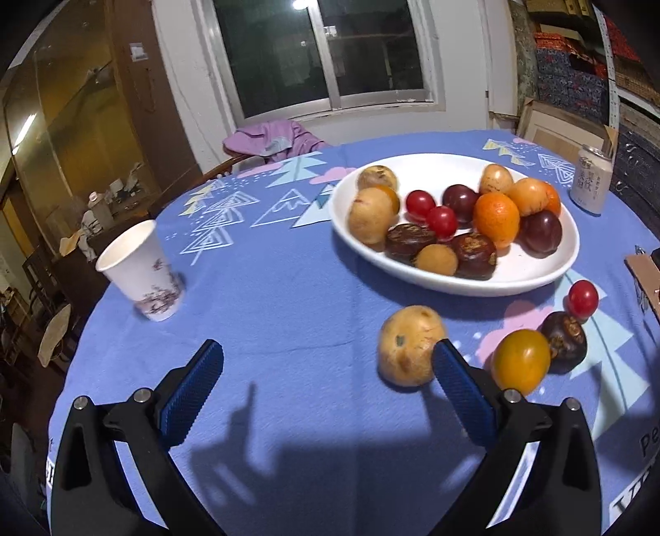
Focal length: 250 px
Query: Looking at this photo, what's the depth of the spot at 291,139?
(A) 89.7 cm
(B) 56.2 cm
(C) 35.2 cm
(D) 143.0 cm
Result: A
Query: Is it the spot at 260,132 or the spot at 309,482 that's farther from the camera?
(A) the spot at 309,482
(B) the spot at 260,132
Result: B
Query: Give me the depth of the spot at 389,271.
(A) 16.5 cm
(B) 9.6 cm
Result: A
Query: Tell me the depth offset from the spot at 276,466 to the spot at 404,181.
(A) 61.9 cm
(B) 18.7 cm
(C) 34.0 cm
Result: B
